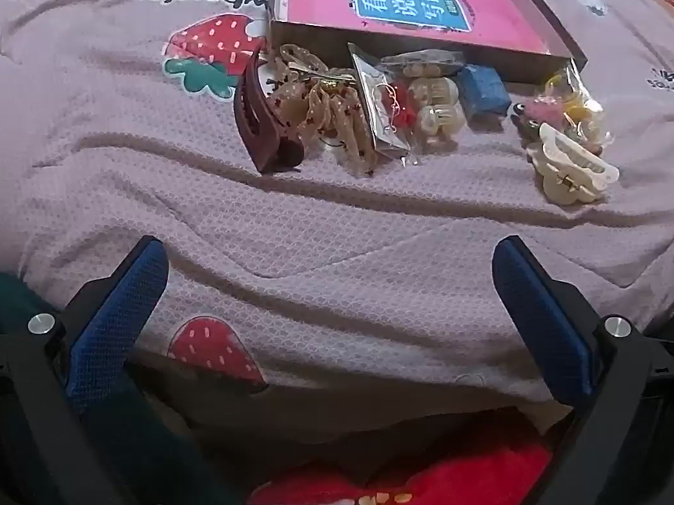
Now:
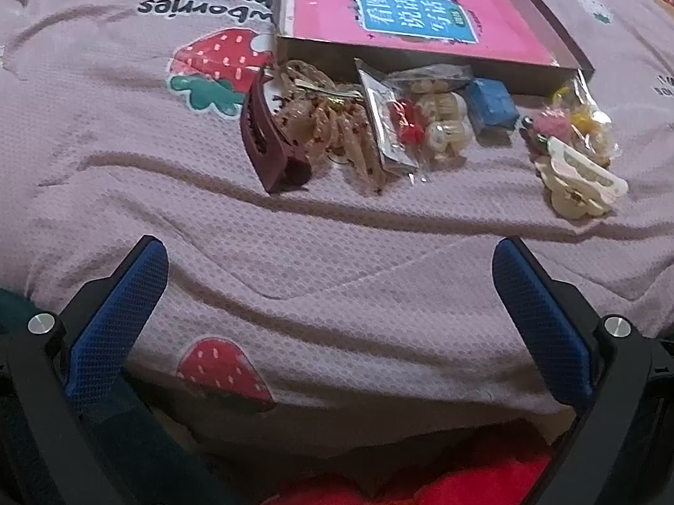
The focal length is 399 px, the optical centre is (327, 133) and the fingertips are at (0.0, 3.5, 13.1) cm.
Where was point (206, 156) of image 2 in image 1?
[199, 136]
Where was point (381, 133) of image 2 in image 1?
[374, 116]
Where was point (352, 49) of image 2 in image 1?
[346, 34]
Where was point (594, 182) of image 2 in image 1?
[586, 169]
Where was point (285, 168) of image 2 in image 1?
[277, 148]
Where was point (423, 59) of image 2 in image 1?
[416, 44]
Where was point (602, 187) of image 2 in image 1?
[594, 174]
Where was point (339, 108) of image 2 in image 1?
[331, 91]
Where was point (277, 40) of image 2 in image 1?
[272, 25]
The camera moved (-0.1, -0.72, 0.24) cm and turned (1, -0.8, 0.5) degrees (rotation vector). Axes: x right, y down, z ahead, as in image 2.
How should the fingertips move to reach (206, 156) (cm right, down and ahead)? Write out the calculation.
Match in image 1: (199, 136)
Lens distortion: small
Corrected for the turn = (199, 136) rotated by (-1, 0.8, -0.5) degrees = (205, 144)
Shift in y = 144 - 156 = -12 px
Pixels from centre = 144 - 133 = 11 px
Depth = (focal length × move down - pixels from centre × move ahead) / shift = (399 × (-0.72) - 11 × 0.24) / (-12) = (-287.28 - 2.64) / (-12) = -289.92 / (-12) = 24.2 cm
Right of the camera ≈ -7.6 cm
Down from the camera ≈ 1.4 cm
Offset = (right, down, depth) - fingertips = (-7.6, 1.4, 24.2) - (0.0, 3.5, 13.1) = (-7.6, -2.1, 11.1) cm
If I closed now, would that point be between the fingertips? no
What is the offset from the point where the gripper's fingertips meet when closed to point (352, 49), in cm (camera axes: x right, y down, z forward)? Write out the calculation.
Match in image 1: (346, 34)
Lens distortion: small
Corrected for the turn = (346, 34) rotated by (-1, 0.8, -0.5) degrees = (351, 41)
Shift in y = 41 - 49 = -8 px, too small to triangulate
Depth by eye ≈ 29.3 cm
Right of the camera = (x - centre x) × depth / focal length = (352 - 327) × 29.3 / 399 = 1.8 cm
Down from the camera = (y - centre y) × depth / focal length = (49 - 133) × 29.3 / 399 = -6.2 cm
Offset = (right, down, depth) - fingertips = (1.8, -6.2, 29.3) - (0.0, 3.5, 13.1) = (1.8, -9.7, 16.2) cm
If I closed now, would that point be between the fingertips? no
